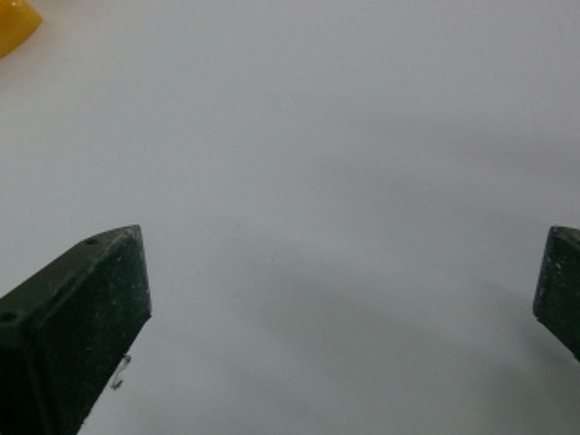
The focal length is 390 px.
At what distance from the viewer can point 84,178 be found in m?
0.176

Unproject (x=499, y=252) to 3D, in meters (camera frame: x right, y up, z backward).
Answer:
(0.060, -0.010, -0.109)

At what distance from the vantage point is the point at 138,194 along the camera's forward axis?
16.1 cm

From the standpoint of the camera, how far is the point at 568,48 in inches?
5.38

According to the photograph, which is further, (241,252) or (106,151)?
(106,151)

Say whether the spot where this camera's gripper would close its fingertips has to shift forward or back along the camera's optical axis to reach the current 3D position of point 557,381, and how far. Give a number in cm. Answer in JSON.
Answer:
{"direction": "back", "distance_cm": 2.1}

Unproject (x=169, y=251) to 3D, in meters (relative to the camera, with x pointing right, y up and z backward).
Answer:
(-0.043, -0.012, -0.143)

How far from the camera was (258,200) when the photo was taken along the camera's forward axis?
0.468 ft

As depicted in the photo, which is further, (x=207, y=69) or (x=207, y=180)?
(x=207, y=69)

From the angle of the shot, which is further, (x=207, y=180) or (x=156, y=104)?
(x=156, y=104)

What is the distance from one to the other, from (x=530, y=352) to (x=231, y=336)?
0.268ft

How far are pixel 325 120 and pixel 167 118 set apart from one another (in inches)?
2.93

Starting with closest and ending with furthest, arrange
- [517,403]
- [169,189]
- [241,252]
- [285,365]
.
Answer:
1. [517,403]
2. [285,365]
3. [241,252]
4. [169,189]

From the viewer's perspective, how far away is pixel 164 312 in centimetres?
13.1

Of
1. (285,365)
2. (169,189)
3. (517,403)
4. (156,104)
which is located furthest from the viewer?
(156,104)

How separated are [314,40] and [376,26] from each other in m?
0.028

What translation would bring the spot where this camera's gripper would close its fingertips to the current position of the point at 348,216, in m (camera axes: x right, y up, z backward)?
(0.005, 0.009, -0.017)

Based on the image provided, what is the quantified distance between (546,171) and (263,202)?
0.301ft

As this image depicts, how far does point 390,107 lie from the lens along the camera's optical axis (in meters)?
0.146

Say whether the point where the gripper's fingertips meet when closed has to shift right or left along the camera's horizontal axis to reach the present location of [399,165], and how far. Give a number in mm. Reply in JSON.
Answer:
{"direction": "right", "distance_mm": 23}

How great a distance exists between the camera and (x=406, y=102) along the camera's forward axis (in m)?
0.145

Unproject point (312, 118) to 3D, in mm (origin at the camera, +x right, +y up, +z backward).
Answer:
(9, 39, -155)

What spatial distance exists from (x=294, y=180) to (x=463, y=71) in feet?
0.250

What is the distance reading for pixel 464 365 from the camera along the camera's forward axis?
0.098m

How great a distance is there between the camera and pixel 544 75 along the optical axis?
13.4 centimetres

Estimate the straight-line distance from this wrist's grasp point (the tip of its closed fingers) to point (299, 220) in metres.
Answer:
0.025

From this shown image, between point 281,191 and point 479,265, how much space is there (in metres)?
0.069
